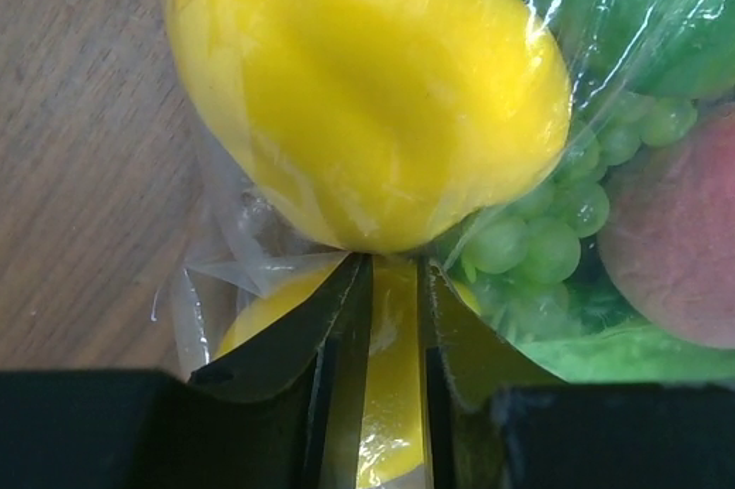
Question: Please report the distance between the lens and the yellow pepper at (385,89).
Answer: Approximately 117 mm.

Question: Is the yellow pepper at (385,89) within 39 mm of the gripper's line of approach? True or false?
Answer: False.

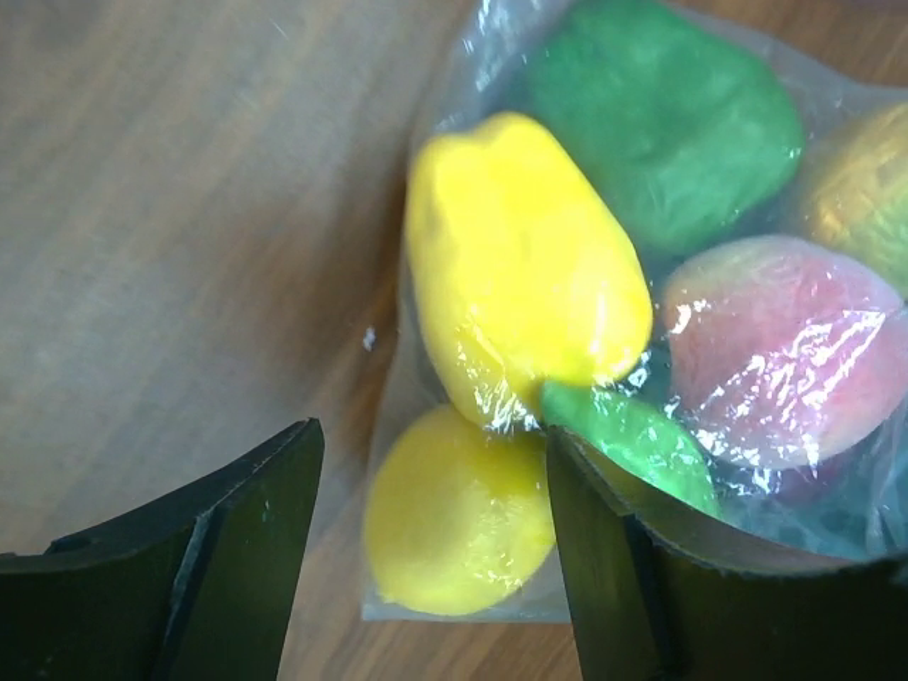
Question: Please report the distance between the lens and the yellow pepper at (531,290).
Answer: Approximately 144 mm.

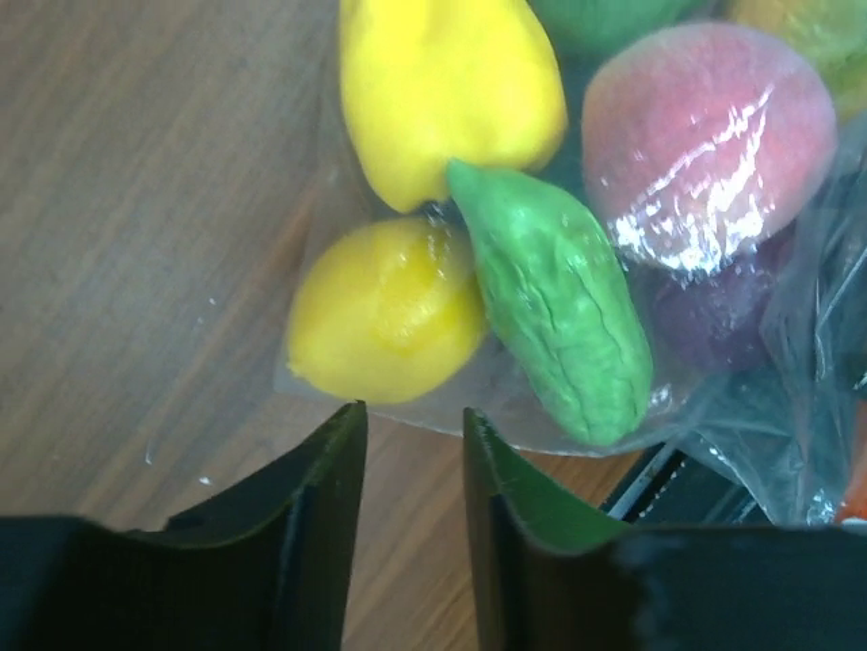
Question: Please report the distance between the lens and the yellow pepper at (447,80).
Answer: Approximately 149 mm.

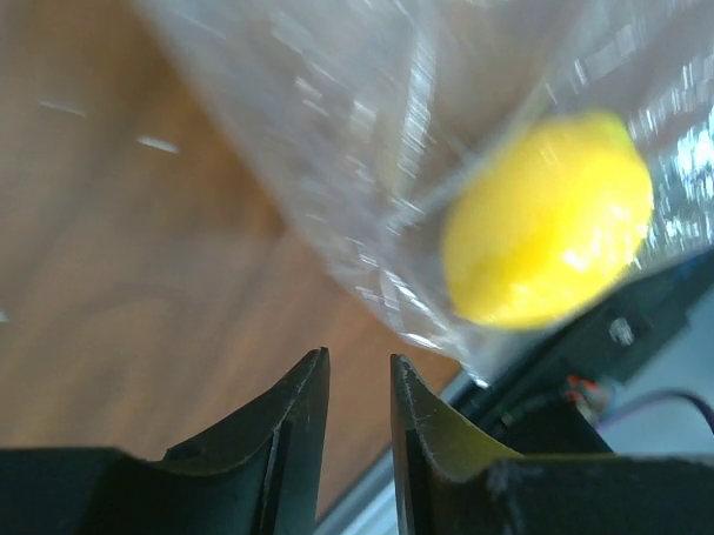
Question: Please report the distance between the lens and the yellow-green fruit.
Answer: Approximately 162 mm.

